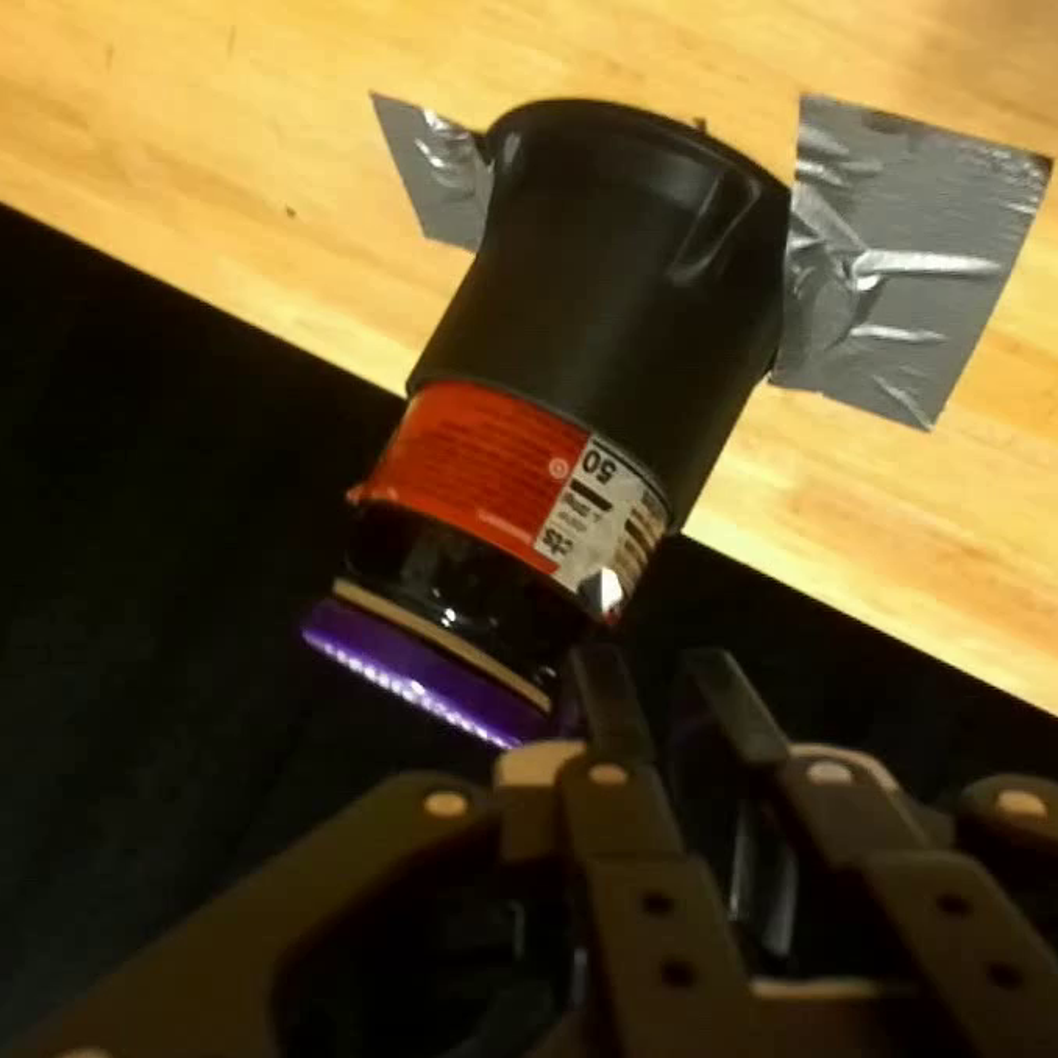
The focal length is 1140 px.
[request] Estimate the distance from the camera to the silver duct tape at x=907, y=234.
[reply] 10 inches
